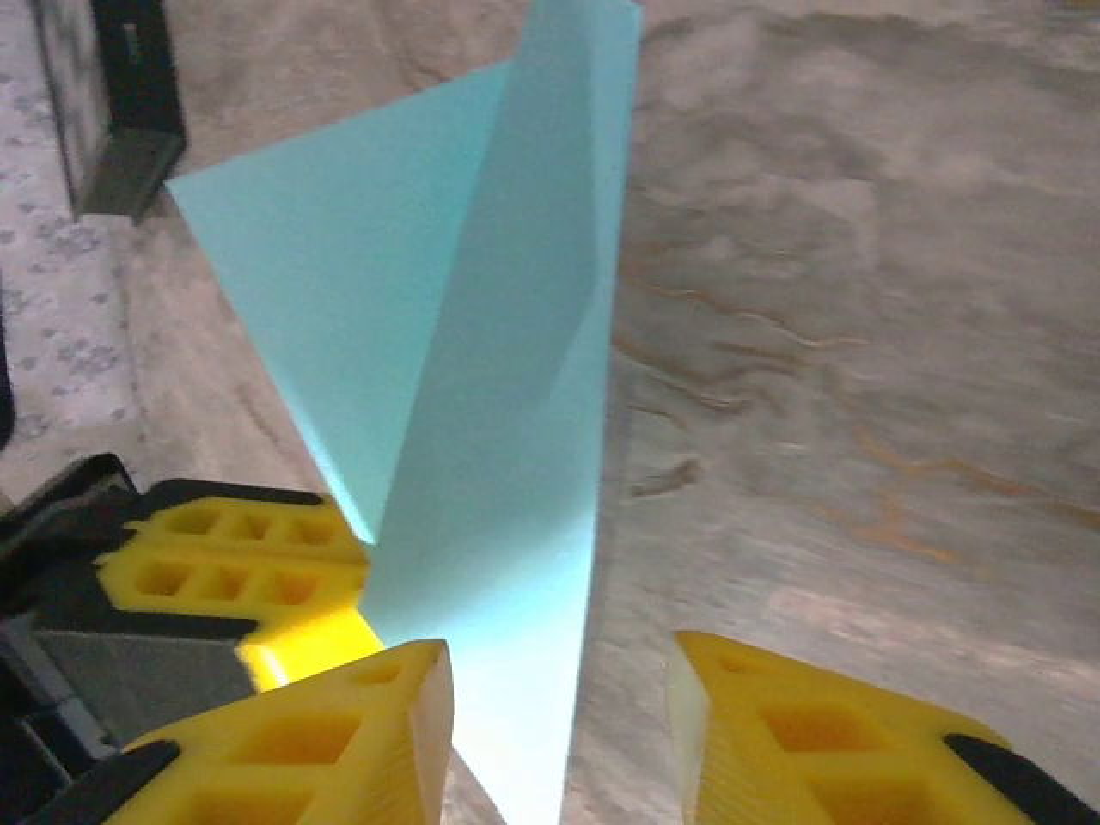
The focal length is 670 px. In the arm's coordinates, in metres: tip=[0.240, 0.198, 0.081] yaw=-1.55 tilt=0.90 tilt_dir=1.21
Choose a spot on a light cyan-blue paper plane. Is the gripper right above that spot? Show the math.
Light cyan-blue paper plane: pixel (415, 256)
Going straight down, the gripper lands at: (812, 547)
Error right in the image ≈ -0.038 m
Error up in the image ≈ 0.059 m
Image right, in the arm's axes = (cos(yaw), sin(yaw)) = (cos(-1.55), sin(-1.55)) = (0.021, -1.000)
Image up, in the arm's axes = (-sin(yaw), cos(yaw)) = (1.000, 0.021)
Move = error right × image right + error up × image up = -0.038 × (0.021, -1.000) + 0.059 × (1.000, 0.021) = (0.058, 0.039) m
New position = tip + move = (0.240, 0.198) + (0.058, 0.039) = (0.298, 0.237) m
Distance to move = √(0.058² + 0.039²) = 0.070 m
Lined up (within 0.02 m)? 0.070 ≥ 0.02, so no
